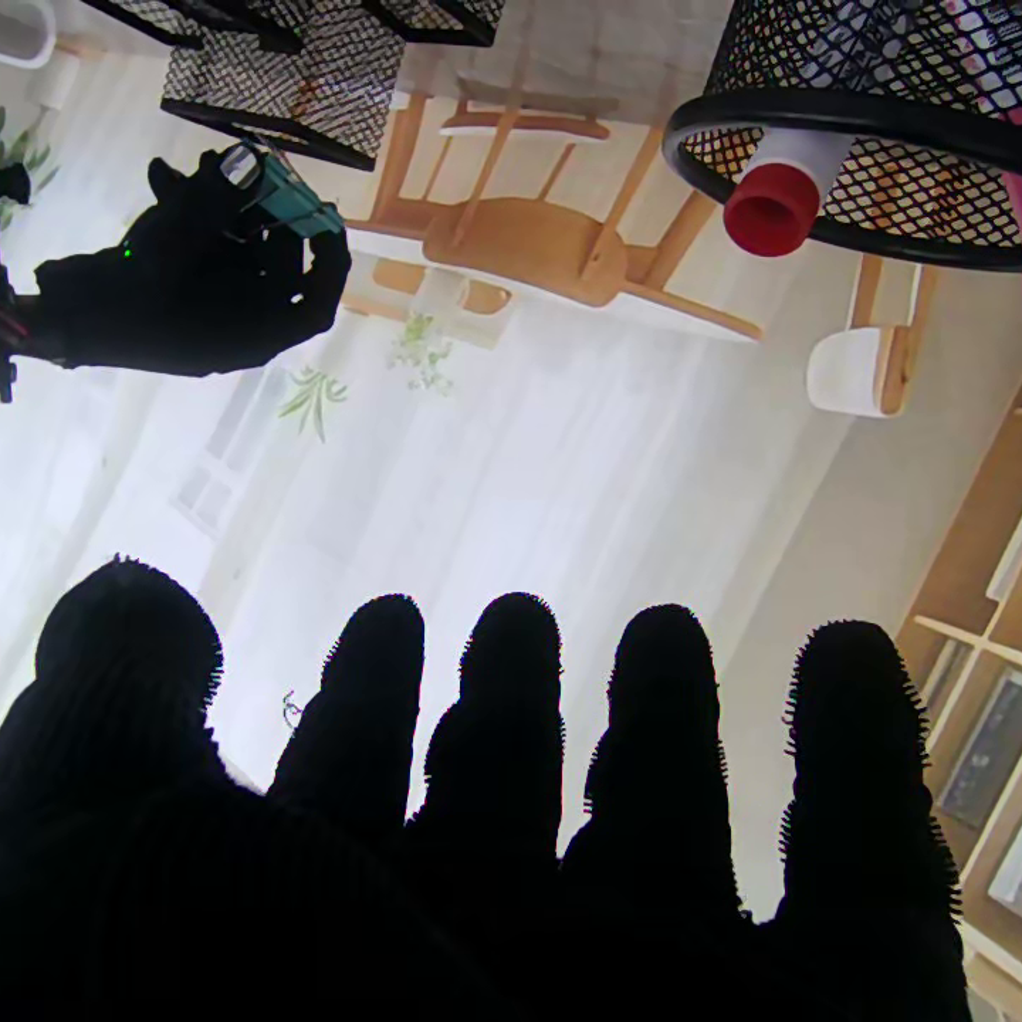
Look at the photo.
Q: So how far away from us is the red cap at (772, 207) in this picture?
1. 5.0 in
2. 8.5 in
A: 1
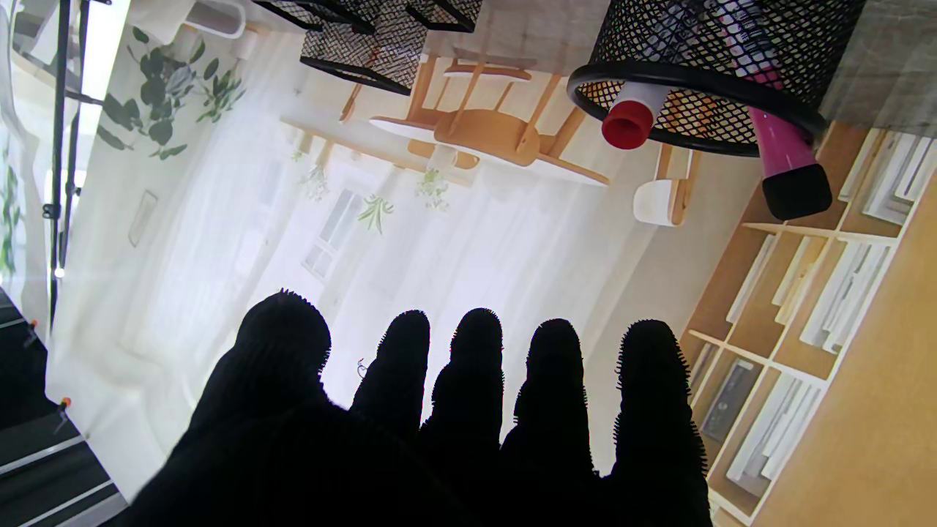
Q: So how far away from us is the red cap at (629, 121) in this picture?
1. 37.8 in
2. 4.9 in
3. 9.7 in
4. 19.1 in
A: 2
